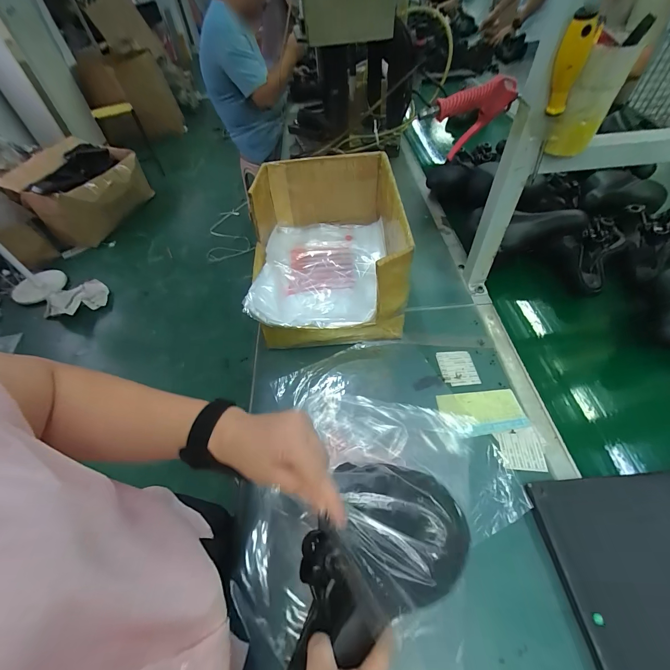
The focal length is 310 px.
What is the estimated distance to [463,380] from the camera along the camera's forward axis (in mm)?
604

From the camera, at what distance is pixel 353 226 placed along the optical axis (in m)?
0.86

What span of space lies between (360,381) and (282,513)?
0.880 feet

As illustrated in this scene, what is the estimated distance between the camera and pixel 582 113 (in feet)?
1.54

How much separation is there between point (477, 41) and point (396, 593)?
2.65 m

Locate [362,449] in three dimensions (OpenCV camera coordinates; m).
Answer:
(0.048, 0.195, 0.535)

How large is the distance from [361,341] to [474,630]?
18.21 inches

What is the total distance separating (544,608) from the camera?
394mm

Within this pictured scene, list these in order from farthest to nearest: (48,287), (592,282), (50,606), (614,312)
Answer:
(48,287), (614,312), (592,282), (50,606)

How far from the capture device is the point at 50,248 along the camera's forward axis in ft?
6.40

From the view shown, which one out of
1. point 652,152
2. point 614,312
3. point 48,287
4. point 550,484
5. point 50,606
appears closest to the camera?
point 50,606

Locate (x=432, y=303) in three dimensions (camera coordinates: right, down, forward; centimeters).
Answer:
(23.1, -7.5, 74.5)

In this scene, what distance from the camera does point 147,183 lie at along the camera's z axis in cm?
234.0

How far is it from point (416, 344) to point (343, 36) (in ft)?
2.77

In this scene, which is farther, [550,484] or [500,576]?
[550,484]

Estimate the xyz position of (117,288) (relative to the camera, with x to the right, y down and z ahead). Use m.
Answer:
(-1.279, -0.274, 1.840)

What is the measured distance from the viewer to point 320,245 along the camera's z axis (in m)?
0.84

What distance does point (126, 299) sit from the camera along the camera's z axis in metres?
1.77

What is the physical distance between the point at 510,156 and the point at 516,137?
3.0 cm

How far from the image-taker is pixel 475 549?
0.44 meters

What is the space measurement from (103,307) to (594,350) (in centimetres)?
222.5

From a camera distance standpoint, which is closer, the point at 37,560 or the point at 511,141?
the point at 37,560
